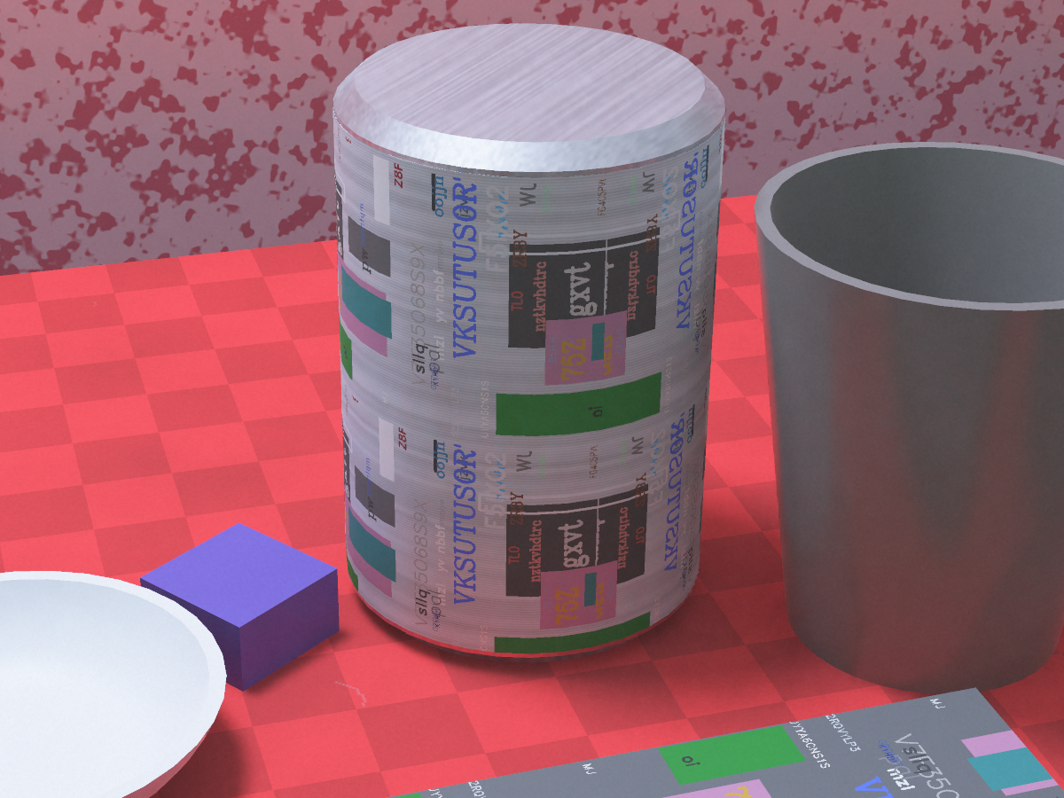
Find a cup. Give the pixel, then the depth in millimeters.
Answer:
(919, 408), 390 millimeters

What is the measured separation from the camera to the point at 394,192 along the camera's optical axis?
1.289 feet

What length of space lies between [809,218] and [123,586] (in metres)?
0.153

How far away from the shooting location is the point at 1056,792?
35.5 centimetres

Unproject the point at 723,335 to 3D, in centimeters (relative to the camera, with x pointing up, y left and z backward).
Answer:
(1.6, -5.0, -56.6)

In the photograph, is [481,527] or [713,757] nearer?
[713,757]

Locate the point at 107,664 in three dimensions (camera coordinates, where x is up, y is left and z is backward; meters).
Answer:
(-0.051, 0.081, -0.419)

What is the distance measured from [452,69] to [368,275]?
43 millimetres

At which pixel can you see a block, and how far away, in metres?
[253, 599], 0.426 metres

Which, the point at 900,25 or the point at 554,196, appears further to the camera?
the point at 900,25

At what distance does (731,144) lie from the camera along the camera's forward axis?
28.98 inches

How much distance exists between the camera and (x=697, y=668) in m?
0.434

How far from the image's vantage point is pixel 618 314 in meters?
0.399

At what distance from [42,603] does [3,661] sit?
0.043ft

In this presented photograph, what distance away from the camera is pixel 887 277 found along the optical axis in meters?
0.451

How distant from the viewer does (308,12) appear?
0.671 metres

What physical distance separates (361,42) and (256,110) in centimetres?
3.9

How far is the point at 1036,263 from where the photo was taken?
0.444 metres

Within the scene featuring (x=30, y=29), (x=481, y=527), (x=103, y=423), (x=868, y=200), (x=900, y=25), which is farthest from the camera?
(x=900, y=25)
